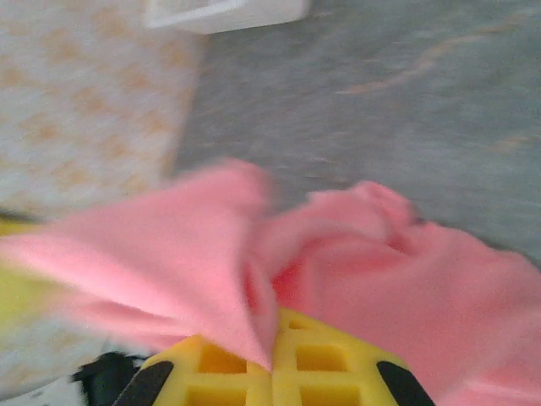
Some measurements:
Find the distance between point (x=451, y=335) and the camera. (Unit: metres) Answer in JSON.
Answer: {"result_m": 0.207}
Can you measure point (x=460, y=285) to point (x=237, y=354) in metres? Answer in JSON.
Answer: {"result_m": 0.208}
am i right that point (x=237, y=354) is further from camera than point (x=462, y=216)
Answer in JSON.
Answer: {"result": false}
